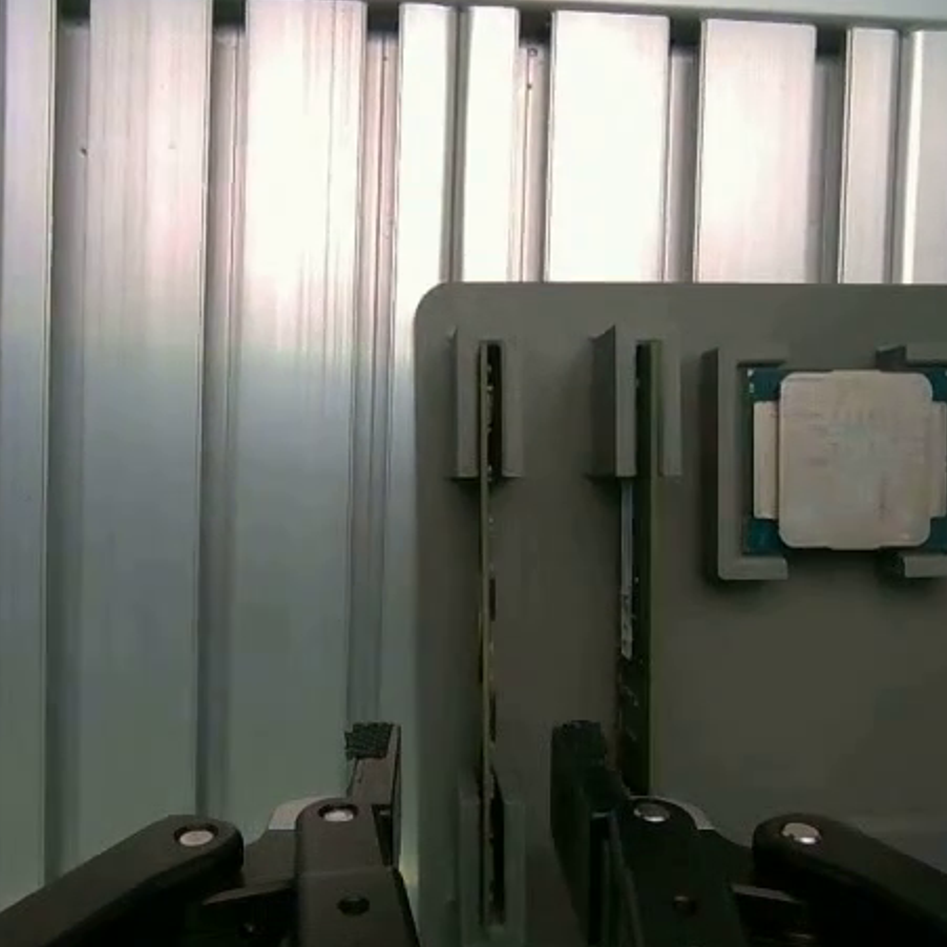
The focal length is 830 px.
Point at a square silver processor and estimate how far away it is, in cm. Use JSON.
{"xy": [855, 463], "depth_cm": 20.0}
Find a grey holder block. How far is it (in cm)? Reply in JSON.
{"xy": [542, 507], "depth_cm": 21.0}
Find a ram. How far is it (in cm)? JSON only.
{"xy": [490, 609], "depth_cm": 19.6}
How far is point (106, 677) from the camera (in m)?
0.216
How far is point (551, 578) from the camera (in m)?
0.211
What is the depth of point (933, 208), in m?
0.221
